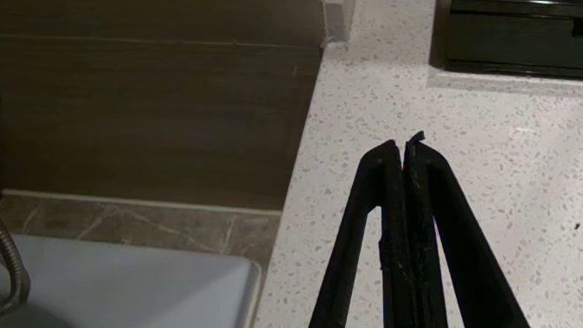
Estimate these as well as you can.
[request] Find which of the surface at (x=349, y=86) and the surface at (x=75, y=51) lies farther from the camera. Use a full sentence.
[reply] Measured from the camera, the farther of the surface at (x=349, y=86) and the surface at (x=75, y=51) is the surface at (x=75, y=51).
[request] I wonder if the surface at (x=522, y=118) is further away from the camera than the surface at (x=112, y=309). Yes or no?
[reply] no
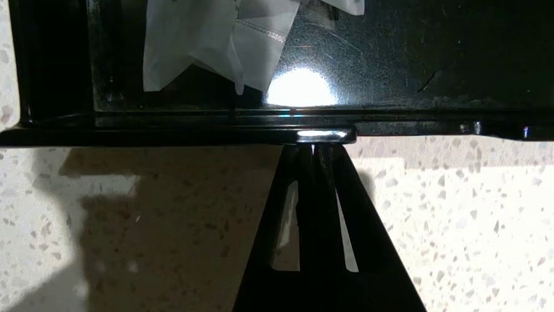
[request] Find which of the surface at (x=516, y=181) and the surface at (x=7, y=122) lies farther from the camera. Use a full sentence.
[reply] Measured from the camera, the farther of the surface at (x=516, y=181) and the surface at (x=7, y=122) is the surface at (x=516, y=181).
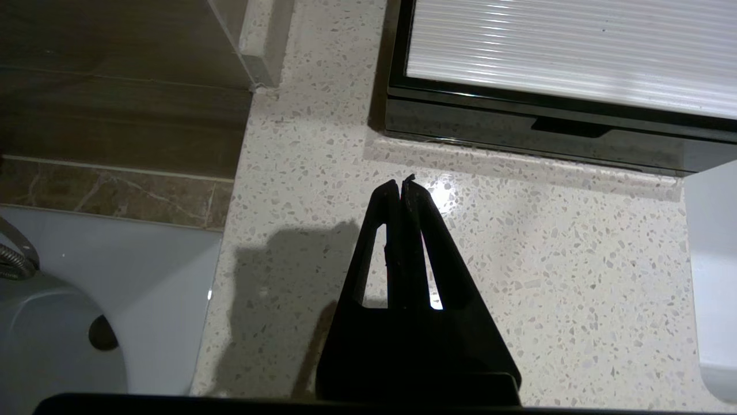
[request] Find which of the surface at (x=580, y=166) and the surface at (x=658, y=69) lies farther from the camera. Use a full sentence.
[reply] Measured from the camera, the farther of the surface at (x=580, y=166) and the surface at (x=658, y=69) is the surface at (x=580, y=166).
